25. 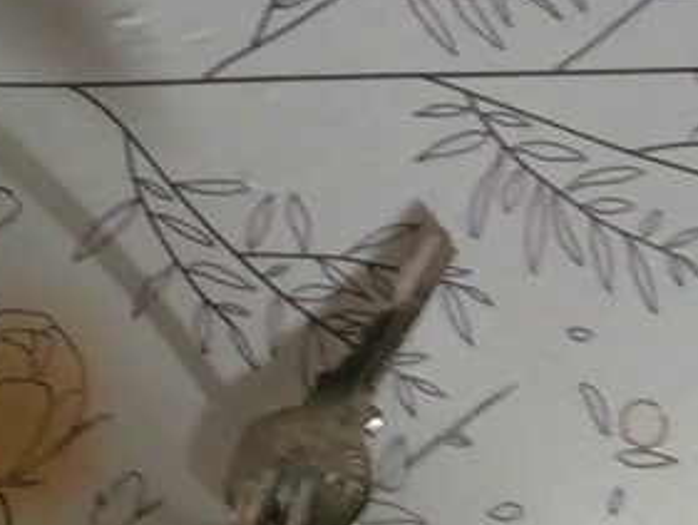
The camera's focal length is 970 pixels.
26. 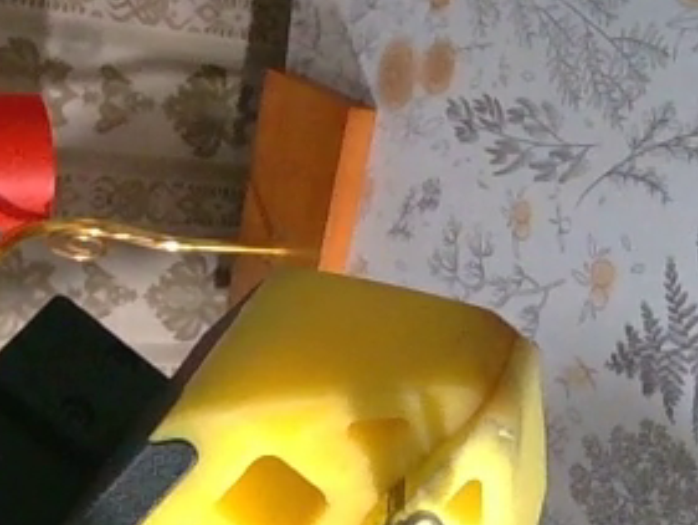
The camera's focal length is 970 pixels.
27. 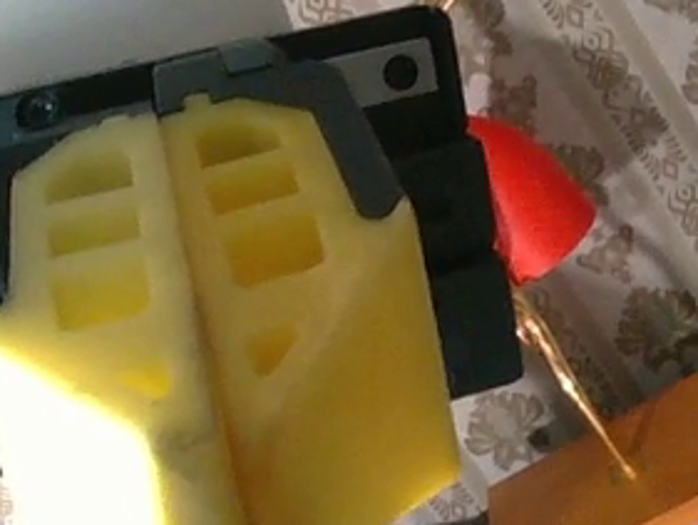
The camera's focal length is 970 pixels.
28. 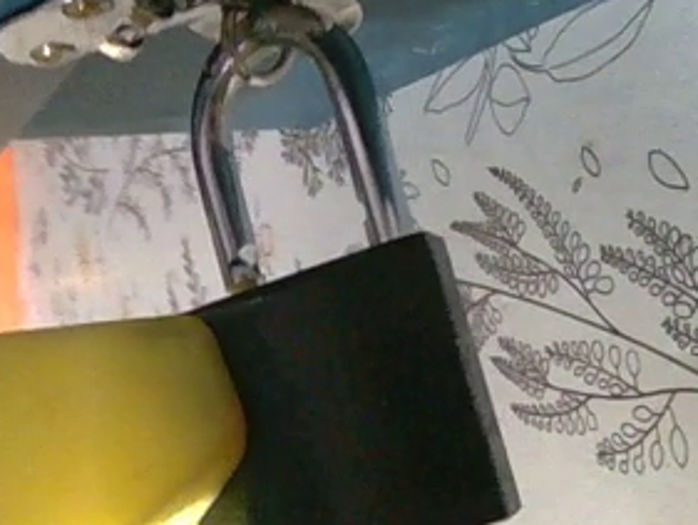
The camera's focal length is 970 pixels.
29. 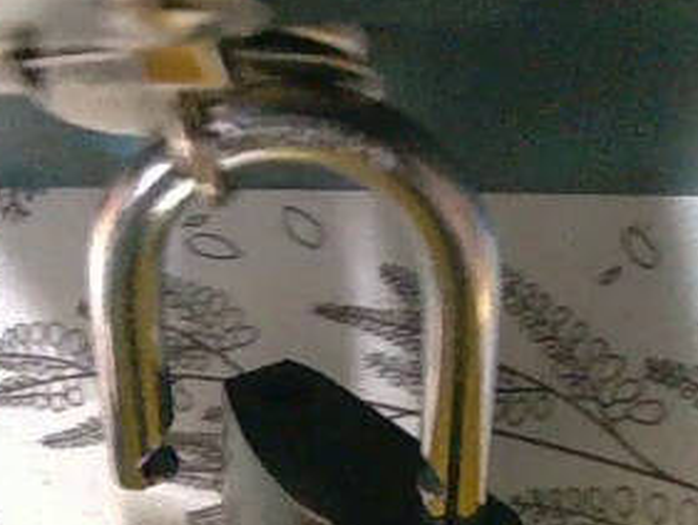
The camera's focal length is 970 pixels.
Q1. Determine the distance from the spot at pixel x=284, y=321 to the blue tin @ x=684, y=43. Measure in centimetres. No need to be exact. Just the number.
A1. 6

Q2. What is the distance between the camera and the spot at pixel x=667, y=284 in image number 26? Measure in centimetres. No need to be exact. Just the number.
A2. 36

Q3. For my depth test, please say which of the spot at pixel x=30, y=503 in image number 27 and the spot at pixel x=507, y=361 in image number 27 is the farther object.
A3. spot at pixel x=507, y=361 in image number 27

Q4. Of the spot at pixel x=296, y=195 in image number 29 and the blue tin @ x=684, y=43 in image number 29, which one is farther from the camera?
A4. spot at pixel x=296, y=195 in image number 29

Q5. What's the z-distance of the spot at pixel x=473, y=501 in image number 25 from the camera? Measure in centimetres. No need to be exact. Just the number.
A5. 11

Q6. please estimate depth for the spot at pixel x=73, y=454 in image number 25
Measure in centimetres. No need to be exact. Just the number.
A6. 11

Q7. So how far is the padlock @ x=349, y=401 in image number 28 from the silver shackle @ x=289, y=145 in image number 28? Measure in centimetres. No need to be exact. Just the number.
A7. 12

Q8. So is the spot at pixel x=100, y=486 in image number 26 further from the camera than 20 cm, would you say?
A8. no

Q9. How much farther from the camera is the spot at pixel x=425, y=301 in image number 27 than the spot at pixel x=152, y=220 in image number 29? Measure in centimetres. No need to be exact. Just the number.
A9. 3

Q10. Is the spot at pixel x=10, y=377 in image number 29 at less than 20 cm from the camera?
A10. yes

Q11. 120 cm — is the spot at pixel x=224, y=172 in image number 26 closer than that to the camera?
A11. yes

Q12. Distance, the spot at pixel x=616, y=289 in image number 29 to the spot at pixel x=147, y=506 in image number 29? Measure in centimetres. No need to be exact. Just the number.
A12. 5

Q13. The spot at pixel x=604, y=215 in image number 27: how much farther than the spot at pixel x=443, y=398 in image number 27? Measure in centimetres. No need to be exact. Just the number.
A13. 62

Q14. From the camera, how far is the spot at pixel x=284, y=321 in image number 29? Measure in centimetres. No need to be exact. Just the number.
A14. 10

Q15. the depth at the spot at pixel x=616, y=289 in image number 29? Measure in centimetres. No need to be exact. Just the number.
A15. 10

